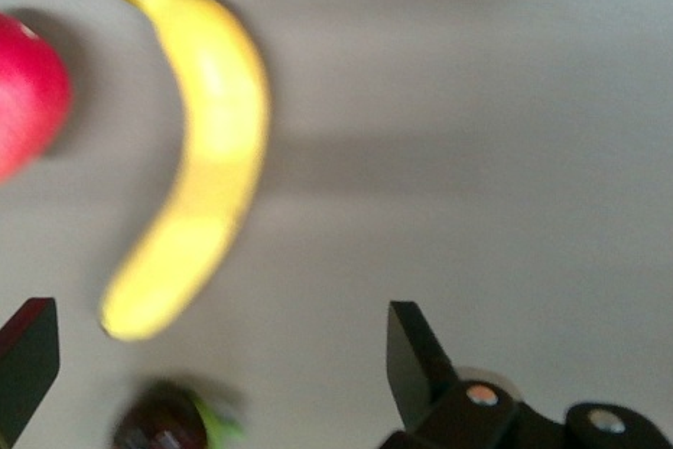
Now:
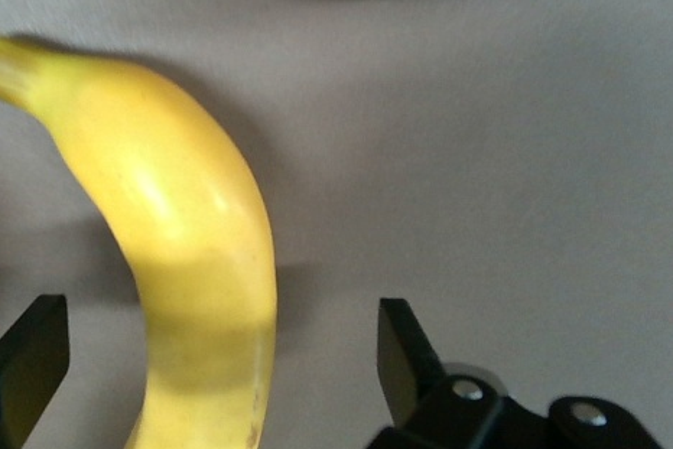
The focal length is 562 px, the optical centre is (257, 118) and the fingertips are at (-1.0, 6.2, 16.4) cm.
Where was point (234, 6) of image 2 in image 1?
out of view
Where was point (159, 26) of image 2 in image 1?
out of view
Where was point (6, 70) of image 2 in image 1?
out of view
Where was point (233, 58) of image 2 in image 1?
[265, 6]
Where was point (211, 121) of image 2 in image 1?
[250, 39]
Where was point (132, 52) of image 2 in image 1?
out of view
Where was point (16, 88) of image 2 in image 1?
out of view
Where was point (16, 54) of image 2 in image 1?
out of view
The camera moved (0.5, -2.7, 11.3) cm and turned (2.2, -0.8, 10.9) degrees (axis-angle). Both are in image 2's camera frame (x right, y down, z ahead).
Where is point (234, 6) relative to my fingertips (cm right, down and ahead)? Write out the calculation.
Match in image 1: out of view, so can't triangulate
Depth ≈ 15.9 cm
Right of the camera = (x - centre x) × depth / focal length = (234 - 257) × 15.9 / 562 = -0.7 cm
Down from the camera = (y - centre y) × depth / focal length = (6 - 118) × 15.9 / 562 = -3.2 cm
Offset = (right, down, depth) - fingertips = (-0.7, -3.2, 15.9) - (-1.0, 6.2, 16.4) = (0.3, -9.4, -0.5) cm
Between the fingers? no
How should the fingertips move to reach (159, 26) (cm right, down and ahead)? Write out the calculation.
Match in image 1: out of view, so can't triangulate
Depth ≈ 16.0 cm
Right of the camera = (x - centre x) × depth / focal length = (159 - 257) × 16.0 / 562 = -2.8 cm
Down from the camera = (y - centre y) × depth / focal length = (26 - 118) × 16.0 / 562 = -2.6 cm
Offset = (right, down, depth) - fingertips = (-2.8, -2.6, 16.0) - (-1.0, 6.2, 16.4) = (-1.8, -8.8, -0.4) cm
Between the fingers? no
